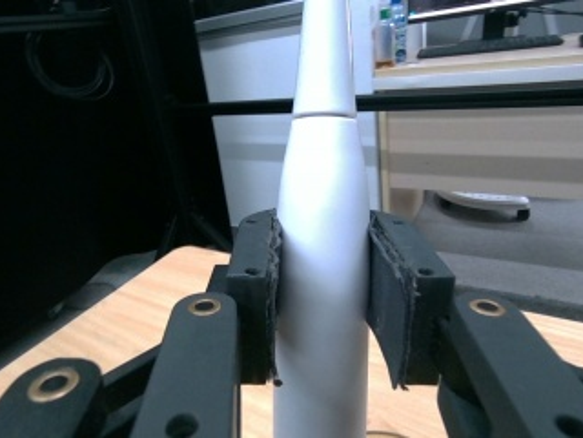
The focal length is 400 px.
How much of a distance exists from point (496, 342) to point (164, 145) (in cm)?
147.0

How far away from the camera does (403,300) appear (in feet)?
0.25

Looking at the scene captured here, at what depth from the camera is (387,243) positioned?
92 millimetres

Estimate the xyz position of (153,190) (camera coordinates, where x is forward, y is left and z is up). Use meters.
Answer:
(1.580, 0.552, 0.113)

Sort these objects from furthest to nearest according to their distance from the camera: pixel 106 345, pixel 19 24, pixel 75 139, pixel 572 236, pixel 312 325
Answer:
pixel 572 236 > pixel 75 139 > pixel 19 24 > pixel 106 345 > pixel 312 325

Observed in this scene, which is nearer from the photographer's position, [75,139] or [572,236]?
[75,139]

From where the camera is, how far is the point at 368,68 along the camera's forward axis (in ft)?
4.16

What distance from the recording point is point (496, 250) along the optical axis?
61.11 inches

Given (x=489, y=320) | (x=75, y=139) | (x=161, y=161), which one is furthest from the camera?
(x=161, y=161)

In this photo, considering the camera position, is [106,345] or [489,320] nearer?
[489,320]

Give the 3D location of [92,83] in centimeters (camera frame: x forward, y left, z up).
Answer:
(129.6, 66.1, 45.0)

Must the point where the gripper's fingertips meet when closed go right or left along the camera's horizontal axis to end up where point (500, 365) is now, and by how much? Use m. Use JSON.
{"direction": "right", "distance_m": 0.022}

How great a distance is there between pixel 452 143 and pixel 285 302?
1.31 meters

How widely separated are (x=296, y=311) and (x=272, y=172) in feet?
5.01

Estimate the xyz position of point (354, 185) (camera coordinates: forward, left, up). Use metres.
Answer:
(0.098, -0.016, 0.008)

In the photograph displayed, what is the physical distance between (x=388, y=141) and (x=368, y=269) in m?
1.34

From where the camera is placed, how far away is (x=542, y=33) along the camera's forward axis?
1.58m

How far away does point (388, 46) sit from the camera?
51.40 inches

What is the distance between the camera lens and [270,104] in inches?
46.58

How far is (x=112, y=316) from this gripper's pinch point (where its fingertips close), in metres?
0.46

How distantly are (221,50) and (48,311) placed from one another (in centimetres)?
111.4

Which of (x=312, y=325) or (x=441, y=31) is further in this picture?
(x=441, y=31)

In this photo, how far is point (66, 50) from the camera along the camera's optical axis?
1217mm

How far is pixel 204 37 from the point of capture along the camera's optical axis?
1.47m

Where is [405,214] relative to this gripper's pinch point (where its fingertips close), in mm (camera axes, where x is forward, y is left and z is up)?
(1612, -487, 28)

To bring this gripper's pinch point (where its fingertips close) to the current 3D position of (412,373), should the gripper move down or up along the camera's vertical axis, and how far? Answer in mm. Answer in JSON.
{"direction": "down", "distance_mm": 22}

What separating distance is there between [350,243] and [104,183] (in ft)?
4.85
